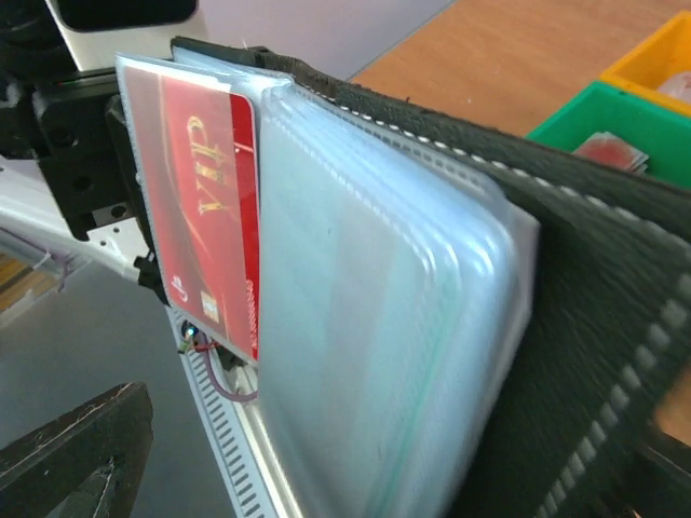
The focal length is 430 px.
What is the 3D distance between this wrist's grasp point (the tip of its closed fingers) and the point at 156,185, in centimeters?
9.1

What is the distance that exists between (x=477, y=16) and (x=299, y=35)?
29.2 centimetres

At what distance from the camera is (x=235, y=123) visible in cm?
9.8

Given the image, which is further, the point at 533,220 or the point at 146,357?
the point at 146,357

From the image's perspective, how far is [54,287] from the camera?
0.725 m

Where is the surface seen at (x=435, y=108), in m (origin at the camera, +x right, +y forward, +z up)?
(0.135, 0.614, 0.214)

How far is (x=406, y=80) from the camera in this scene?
2.188 feet

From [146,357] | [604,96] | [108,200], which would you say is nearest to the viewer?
[108,200]

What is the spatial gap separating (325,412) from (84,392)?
643 millimetres

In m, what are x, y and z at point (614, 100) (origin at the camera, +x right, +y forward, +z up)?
(0.278, 0.428, 0.158)

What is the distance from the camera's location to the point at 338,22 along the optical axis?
0.720 m

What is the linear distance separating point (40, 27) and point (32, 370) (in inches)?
25.13

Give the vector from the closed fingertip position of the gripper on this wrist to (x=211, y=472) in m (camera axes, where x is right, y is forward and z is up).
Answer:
(-0.145, 0.369, -0.205)

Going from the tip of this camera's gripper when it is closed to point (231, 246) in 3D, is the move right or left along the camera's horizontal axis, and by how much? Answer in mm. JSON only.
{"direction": "left", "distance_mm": 32}

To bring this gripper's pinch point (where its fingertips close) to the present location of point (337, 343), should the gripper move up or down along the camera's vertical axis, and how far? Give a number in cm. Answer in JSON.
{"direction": "up", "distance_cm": 2.0}

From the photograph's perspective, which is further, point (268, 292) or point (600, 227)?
point (268, 292)

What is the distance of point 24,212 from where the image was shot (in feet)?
1.315

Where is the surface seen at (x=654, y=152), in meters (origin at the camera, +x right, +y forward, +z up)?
(0.317, 0.426, 0.105)

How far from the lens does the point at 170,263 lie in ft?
0.491

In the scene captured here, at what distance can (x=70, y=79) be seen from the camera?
13.9cm

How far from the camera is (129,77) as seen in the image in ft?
0.385

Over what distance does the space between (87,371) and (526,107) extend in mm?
709

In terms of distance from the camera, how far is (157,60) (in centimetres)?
11.3

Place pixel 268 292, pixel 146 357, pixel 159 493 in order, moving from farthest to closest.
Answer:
pixel 146 357
pixel 159 493
pixel 268 292

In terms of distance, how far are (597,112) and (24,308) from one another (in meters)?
0.907

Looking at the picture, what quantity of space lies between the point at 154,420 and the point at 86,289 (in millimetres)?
293

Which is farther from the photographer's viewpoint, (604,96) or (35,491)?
(604,96)
